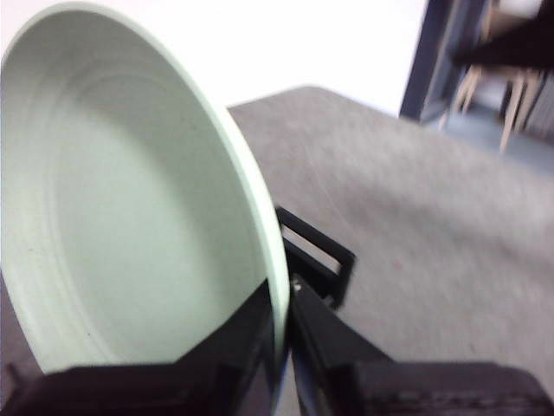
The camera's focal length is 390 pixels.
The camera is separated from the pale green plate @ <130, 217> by 179 mm.
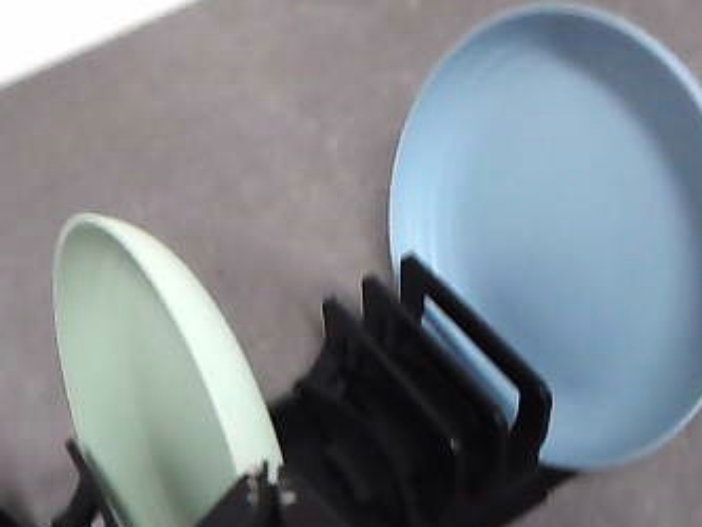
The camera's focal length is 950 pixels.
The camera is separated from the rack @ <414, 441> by 459 mm.
